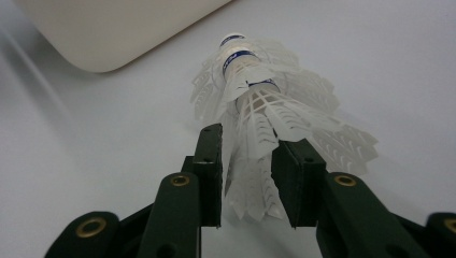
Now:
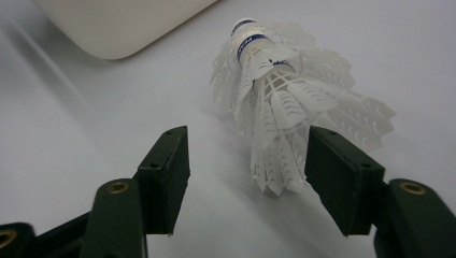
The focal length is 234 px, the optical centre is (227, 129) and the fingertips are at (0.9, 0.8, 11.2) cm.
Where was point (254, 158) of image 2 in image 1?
[232, 183]
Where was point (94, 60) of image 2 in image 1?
[82, 73]
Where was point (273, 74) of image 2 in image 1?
[255, 93]
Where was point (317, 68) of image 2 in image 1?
[302, 86]
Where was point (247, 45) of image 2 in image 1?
[232, 62]
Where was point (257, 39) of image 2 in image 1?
[242, 55]
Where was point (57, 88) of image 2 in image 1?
[43, 102]
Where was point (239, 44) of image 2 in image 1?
[224, 60]
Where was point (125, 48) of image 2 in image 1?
[113, 61]
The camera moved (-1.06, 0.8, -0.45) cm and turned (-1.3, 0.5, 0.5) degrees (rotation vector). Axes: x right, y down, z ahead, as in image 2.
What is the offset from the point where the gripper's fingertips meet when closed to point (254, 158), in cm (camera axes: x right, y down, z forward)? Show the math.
Same point in image 1: (232, 183)
Lens distortion: small
With the camera's turn undone = (232, 183) rotated by (1.3, -0.5, -0.5) degrees = (230, 177)
Parallax in x = 230 - 254 = -24 px
Pixels from centre = 230 - 227 = 3 px
Depth = (focal length * move right - pixels from centre * move ahead) / parallax = (234 * (-1.06) - 3 * (-0.45)) / (-24) = (-248.04 - (-1.35)) / (-24) = -246.69 / (-24) = 10.3 cm
Right of the camera = (x - centre x) * depth / focal length = (254 - 227) * 10.3 / 234 = 1.2 cm
Down from the camera = (y - centre y) * depth / focal length = (158 - 129) * 10.3 / 234 = 1.3 cm
From the fingertips = (right, down, depth) - fingertips = (1.2, 1.3, 10.3) - (0.9, 0.8, 11.2) = (0.3, 0.5, -0.9) cm
Is that point where the fingertips would close? yes
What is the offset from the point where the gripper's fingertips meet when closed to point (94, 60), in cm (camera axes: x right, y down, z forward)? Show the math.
Same point in image 1: (82, 73)
Lens distortion: small
With the camera's turn undone = (82, 73) rotated by (1.3, -0.5, -0.5) degrees = (78, 68)
Parallax in x = 78 - 94 = -16 px
Pixels from centre = 78 - 227 = -149 px
Depth = (focal length * move right - pixels from centre * move ahead) / parallax = (234 * (-1.06) - (-149) * (-0.45)) / (-16) = (-248.04 - 67.05) / (-16) = -315.09 / (-16) = 19.7 cm
Right of the camera = (x - centre x) * depth / focal length = (94 - 227) * 19.7 / 234 = -11.2 cm
Down from the camera = (y - centre y) * depth / focal length = (60 - 129) * 19.7 / 234 = -5.8 cm
From the fingertips = (right, down, depth) - fingertips = (-11.2, -5.8, 19.7) - (0.9, 0.8, 11.2) = (-12.1, -6.6, 8.5) cm
Is that point where the fingertips would close? no
